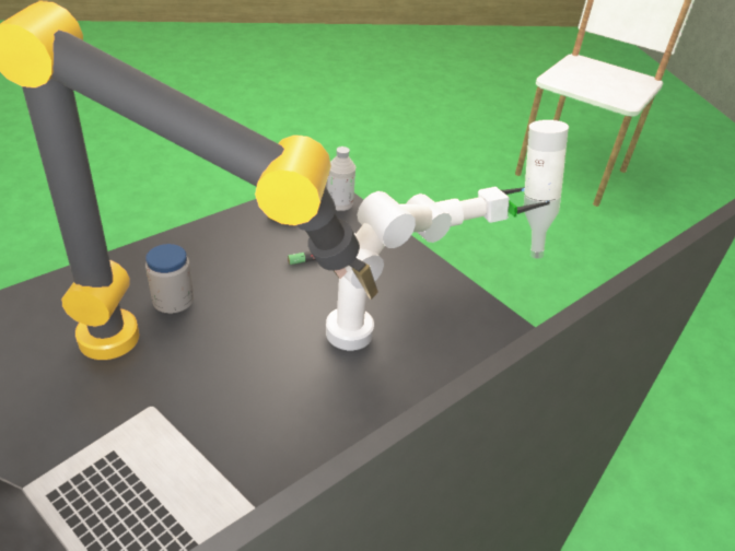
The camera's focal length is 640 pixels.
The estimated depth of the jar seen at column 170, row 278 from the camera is 120.0 cm.
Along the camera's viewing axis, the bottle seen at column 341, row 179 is 152.0 cm out.
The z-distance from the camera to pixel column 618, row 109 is 256.3 cm.
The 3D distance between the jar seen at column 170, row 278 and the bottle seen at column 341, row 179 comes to 50.1 cm.
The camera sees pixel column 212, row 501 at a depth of 95.5 cm.
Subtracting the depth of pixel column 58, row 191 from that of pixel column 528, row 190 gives 40.3 cm.
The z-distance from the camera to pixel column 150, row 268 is 119.7 cm.
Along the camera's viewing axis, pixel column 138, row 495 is 95.2 cm out.
